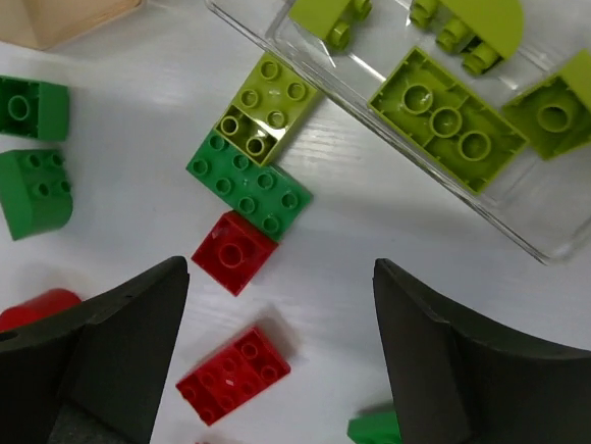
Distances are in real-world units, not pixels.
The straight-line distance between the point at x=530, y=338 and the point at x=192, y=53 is 20.2 cm.
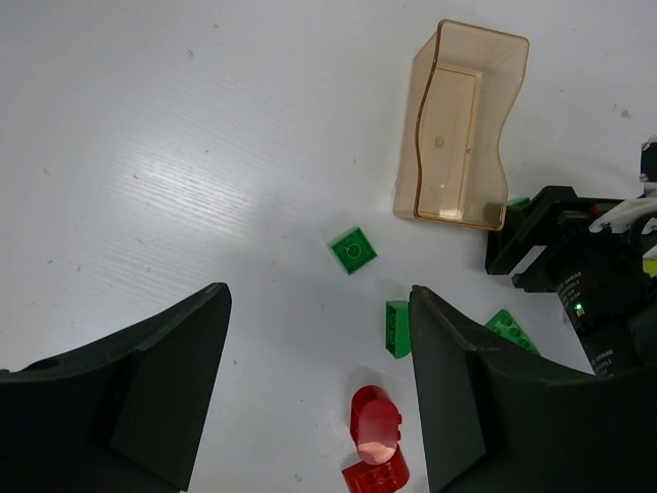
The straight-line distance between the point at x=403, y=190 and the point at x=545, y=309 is 19.8 cm.
